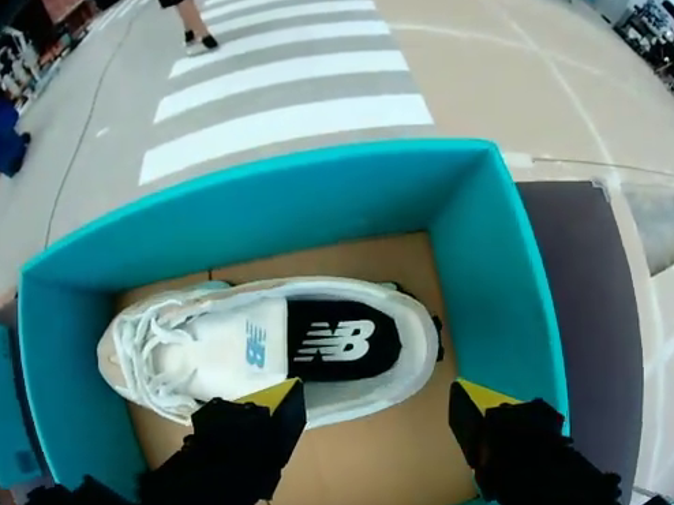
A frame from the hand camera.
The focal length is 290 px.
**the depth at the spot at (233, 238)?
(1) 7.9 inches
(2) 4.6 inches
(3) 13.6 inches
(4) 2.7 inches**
1

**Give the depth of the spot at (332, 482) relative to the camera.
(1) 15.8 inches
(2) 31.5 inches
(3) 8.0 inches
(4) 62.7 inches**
3

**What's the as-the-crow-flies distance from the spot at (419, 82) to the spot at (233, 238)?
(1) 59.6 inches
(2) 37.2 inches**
1

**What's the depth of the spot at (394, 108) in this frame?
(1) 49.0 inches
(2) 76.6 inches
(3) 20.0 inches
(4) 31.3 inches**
1

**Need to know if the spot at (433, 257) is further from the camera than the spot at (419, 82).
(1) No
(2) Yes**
1

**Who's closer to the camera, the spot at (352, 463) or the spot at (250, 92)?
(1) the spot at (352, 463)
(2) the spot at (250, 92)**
1

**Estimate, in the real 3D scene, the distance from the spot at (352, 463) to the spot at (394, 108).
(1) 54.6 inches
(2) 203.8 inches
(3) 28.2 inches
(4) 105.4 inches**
1

